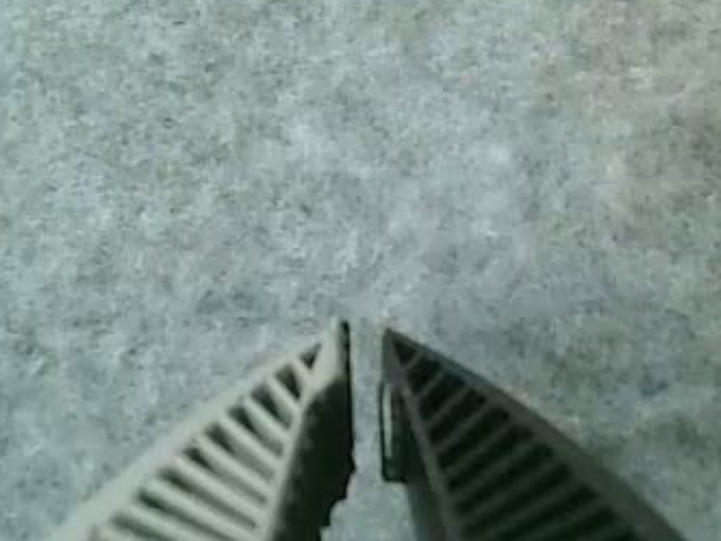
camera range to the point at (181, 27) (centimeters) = 18.9
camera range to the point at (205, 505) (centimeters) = 10.0
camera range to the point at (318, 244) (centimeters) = 17.3
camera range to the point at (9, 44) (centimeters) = 19.1
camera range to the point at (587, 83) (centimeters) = 17.7
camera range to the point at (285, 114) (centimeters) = 18.1
